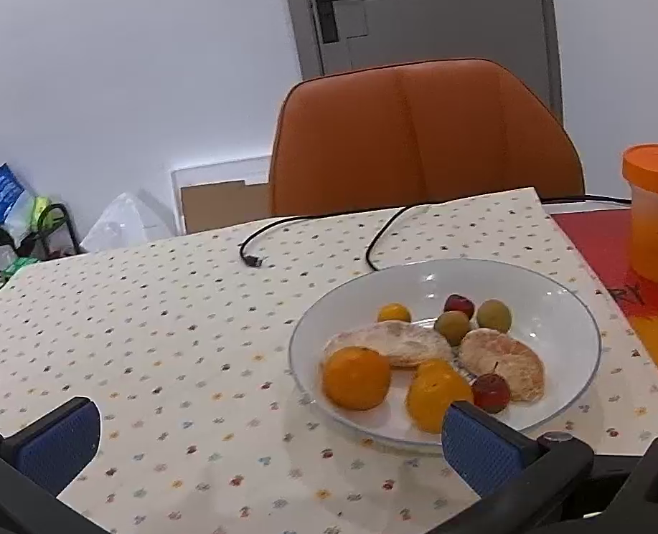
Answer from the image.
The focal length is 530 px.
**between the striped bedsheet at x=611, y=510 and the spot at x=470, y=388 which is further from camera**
striped bedsheet not visible

